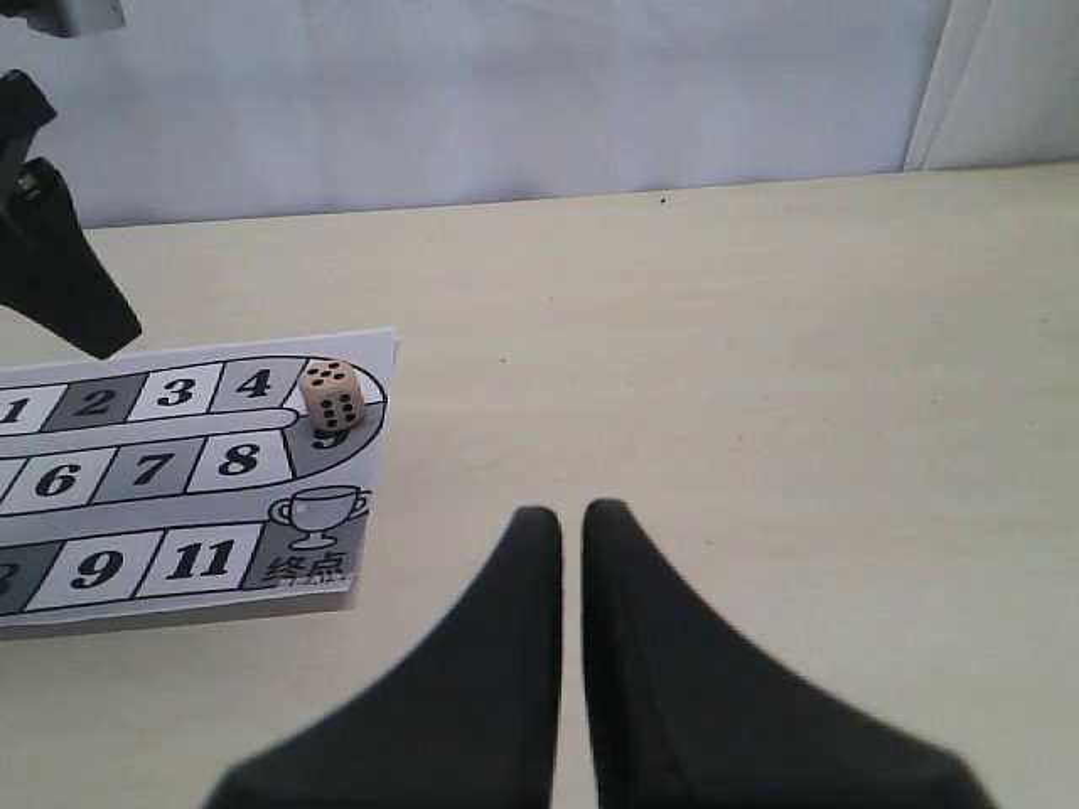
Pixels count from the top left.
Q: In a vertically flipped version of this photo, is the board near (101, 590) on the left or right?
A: Left
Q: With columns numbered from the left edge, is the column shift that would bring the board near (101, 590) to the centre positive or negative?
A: Positive
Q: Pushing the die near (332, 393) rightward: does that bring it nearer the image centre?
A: Yes
